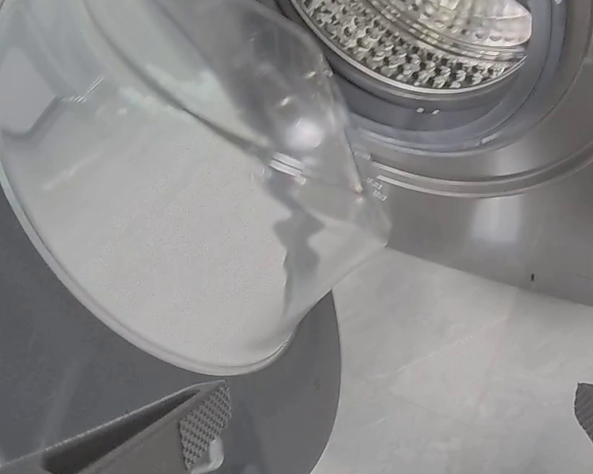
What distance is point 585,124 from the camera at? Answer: 22.1 centimeters.
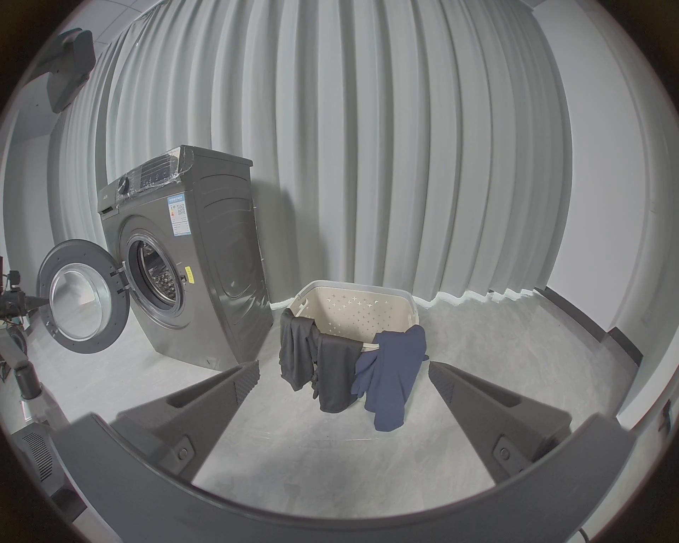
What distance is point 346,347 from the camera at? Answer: 45.3 centimeters.
